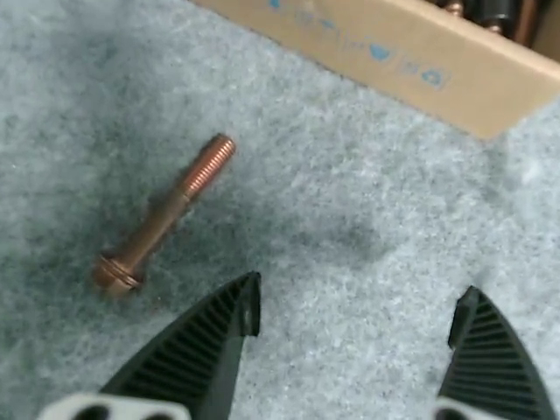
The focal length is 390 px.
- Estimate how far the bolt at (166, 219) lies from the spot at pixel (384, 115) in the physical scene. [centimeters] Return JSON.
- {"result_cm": 10}
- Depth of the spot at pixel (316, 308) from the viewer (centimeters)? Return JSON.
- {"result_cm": 15}
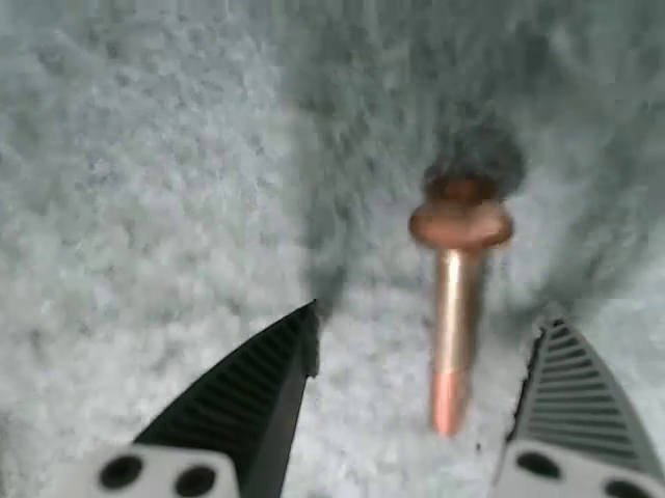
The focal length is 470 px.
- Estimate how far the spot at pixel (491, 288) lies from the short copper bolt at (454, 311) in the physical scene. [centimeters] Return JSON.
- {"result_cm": 1}
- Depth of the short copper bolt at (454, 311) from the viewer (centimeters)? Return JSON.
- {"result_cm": 11}
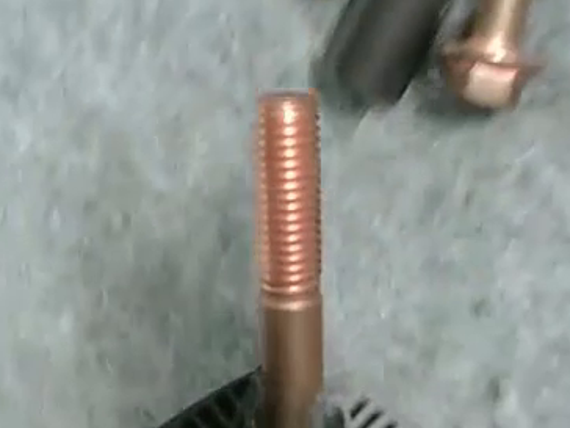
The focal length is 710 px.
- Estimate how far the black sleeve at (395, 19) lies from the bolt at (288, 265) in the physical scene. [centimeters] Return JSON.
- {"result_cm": 5}
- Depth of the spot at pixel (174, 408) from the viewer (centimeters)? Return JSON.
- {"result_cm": 21}
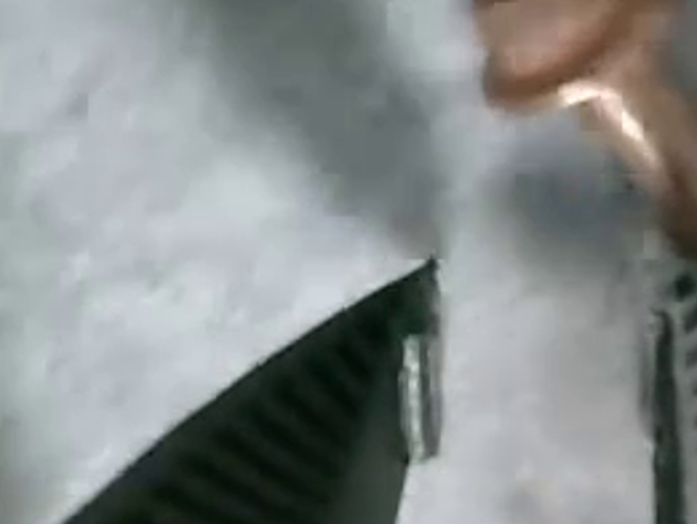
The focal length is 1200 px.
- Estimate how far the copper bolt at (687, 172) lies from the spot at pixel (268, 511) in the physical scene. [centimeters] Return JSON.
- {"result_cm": 5}
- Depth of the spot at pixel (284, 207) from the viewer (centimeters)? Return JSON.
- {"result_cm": 13}
